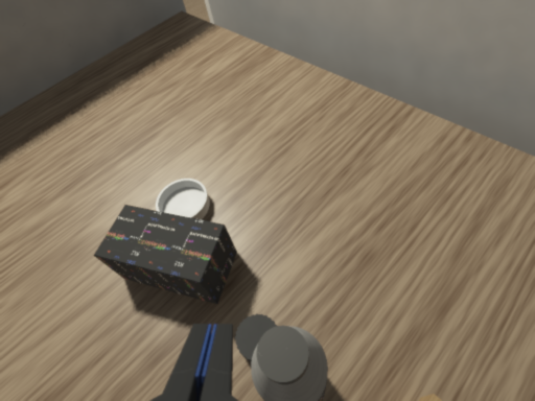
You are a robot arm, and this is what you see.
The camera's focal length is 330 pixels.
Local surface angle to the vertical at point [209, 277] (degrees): 0
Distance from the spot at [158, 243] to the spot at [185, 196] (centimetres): 12.5
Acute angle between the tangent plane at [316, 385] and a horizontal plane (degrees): 67
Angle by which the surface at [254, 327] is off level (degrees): 0
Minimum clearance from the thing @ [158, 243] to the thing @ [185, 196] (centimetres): 1.4
